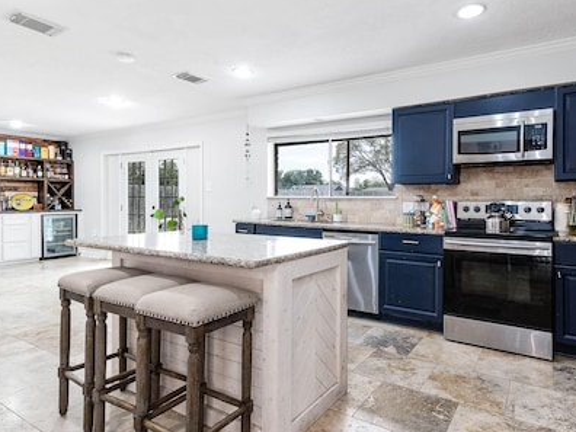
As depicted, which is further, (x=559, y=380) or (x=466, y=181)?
(x=466, y=181)

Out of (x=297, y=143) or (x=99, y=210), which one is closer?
(x=297, y=143)

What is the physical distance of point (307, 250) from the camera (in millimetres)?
1994

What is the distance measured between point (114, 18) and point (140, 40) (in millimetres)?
381

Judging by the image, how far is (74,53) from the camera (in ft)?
11.6

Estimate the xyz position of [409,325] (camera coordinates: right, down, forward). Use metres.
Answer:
(1.11, 0.98, 3.63)

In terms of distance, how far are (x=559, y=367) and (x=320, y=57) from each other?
300cm

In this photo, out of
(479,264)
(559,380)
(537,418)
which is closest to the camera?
(537,418)

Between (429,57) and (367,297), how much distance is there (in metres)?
2.22

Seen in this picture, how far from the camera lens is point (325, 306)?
2.23 metres

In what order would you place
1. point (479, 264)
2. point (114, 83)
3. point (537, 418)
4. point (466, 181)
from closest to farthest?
1. point (537, 418)
2. point (479, 264)
3. point (466, 181)
4. point (114, 83)

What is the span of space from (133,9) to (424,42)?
2110 millimetres

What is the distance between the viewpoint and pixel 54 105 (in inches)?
216

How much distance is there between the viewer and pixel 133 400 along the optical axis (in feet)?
7.96

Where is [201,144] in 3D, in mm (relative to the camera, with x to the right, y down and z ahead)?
(-1244, -1055, 6044)

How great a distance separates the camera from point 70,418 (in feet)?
7.45

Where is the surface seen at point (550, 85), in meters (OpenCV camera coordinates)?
(2.08, -1.04, 3.03)

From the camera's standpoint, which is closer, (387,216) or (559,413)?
(559,413)

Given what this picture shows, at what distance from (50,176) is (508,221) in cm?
784

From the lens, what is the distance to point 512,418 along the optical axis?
82.7 inches

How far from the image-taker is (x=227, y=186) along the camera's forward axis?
226 inches

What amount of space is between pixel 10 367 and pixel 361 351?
245 cm

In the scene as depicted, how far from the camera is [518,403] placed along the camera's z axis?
225cm
